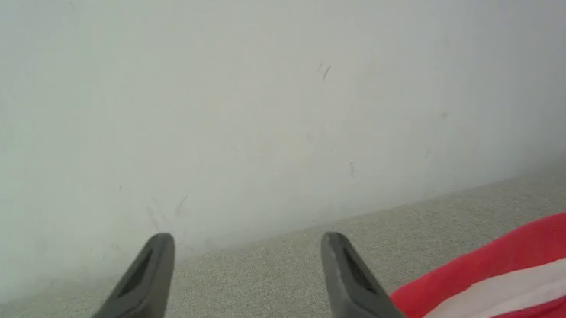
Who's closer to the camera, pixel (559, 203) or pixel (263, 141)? pixel (559, 203)
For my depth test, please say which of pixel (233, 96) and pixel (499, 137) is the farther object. pixel (499, 137)
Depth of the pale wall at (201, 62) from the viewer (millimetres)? ~404 mm
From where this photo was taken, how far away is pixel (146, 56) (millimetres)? ~388 mm
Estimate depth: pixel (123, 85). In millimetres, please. ~394 mm
